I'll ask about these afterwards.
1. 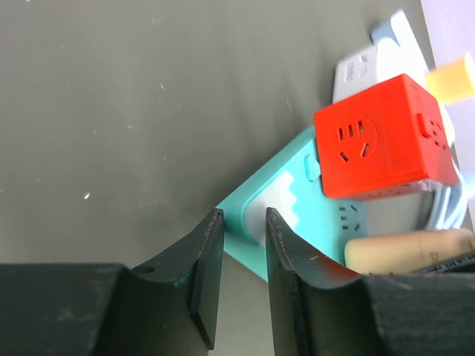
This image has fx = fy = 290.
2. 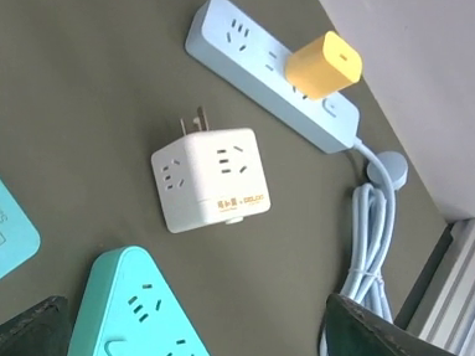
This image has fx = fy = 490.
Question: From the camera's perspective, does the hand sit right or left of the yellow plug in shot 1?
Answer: Left.

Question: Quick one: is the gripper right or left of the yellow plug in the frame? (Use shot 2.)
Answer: Left.

